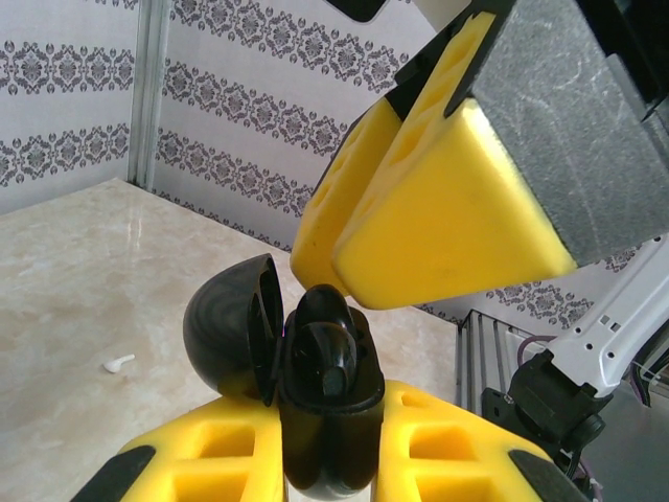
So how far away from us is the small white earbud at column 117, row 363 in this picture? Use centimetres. 43.8 cm from the camera.
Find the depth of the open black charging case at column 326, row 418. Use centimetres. The depth is 6.9 cm.
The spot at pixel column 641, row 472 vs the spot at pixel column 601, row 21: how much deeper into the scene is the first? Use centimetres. It's 45.2 cm farther away.
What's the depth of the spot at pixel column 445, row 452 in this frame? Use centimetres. The spot at pixel column 445, row 452 sits about 7.0 cm away.
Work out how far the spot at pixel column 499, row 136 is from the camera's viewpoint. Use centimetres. I'd estimate 6.7 cm.
